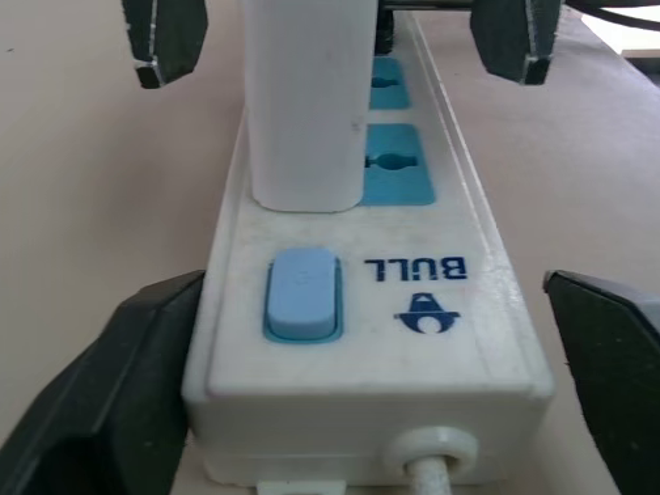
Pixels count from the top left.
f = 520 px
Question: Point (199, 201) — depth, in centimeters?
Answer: About 16 cm.

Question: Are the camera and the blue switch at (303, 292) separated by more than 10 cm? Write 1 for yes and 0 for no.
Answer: 0

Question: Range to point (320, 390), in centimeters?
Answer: Depth: 8 cm.

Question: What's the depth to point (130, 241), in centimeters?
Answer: I'd estimate 14 cm.

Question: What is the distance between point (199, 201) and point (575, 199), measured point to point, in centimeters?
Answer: Roughly 11 cm.

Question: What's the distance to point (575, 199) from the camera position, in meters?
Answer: I'd say 0.16 m.

